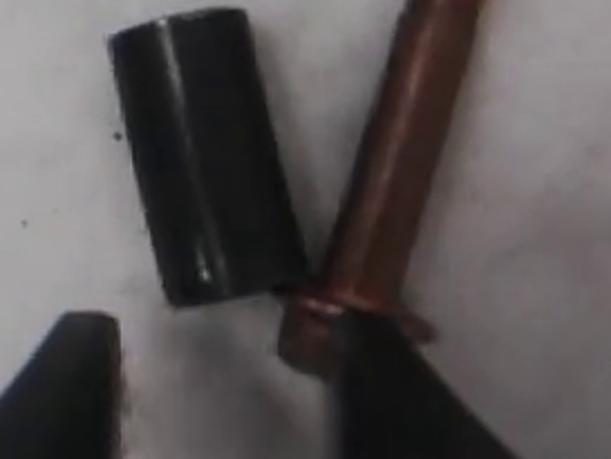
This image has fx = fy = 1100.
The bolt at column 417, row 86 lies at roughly 12.8 centimetres from the camera.
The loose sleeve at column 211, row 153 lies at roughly 12.5 centimetres from the camera.
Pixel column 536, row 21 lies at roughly 13.5 centimetres from the camera.
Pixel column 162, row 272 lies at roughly 12.7 centimetres from the camera.
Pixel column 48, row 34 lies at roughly 14.0 centimetres from the camera.
